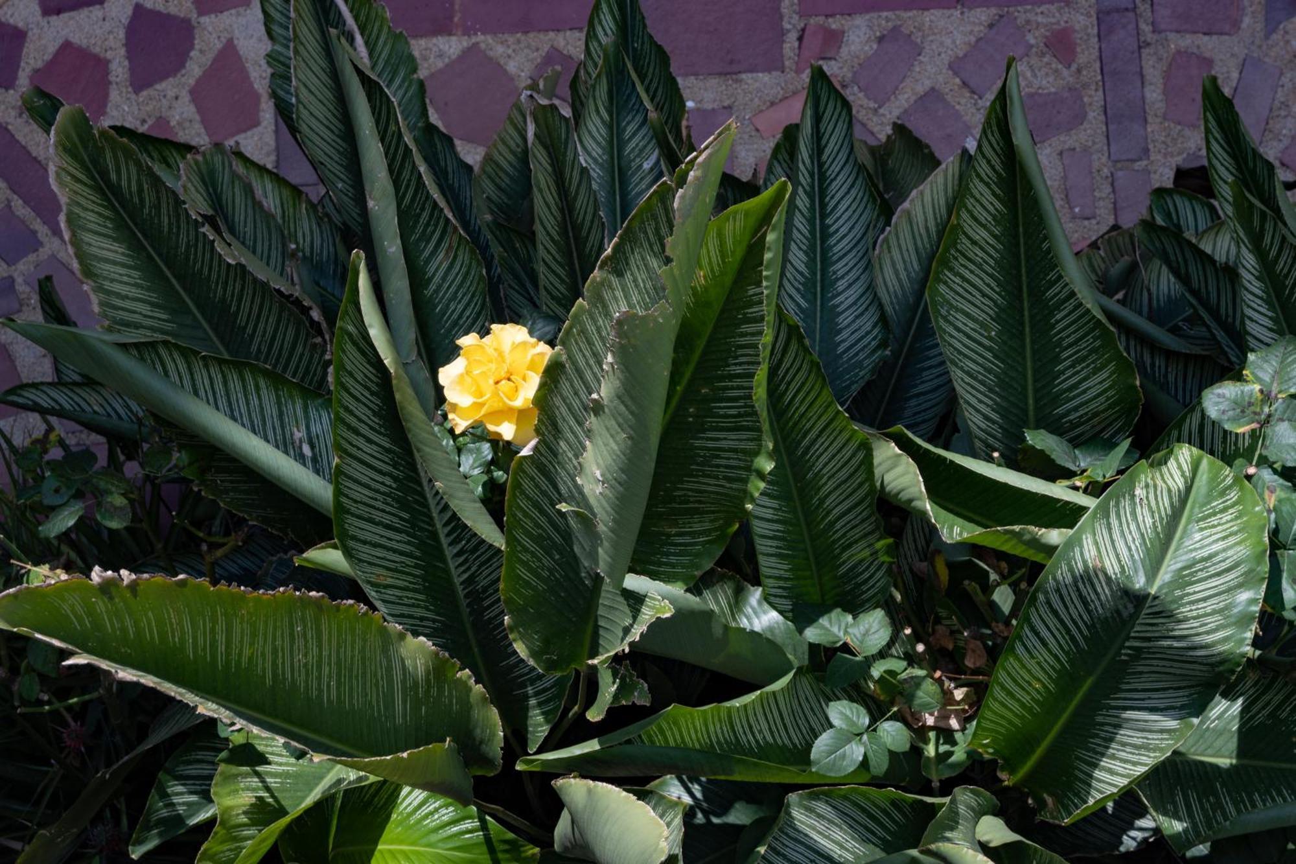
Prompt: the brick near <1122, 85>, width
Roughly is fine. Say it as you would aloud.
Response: five centimetres

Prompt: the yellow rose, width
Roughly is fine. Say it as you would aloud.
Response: eight centimetres

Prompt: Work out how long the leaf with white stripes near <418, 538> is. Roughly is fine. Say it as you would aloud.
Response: thirty-six centimetres

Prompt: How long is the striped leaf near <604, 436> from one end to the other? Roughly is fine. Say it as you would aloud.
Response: thirty-five centimetres

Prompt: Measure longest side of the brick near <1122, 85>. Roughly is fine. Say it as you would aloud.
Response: nineteen centimetres

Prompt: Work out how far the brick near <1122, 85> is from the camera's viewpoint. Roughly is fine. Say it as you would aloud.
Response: two hundred twenty-three centimetres

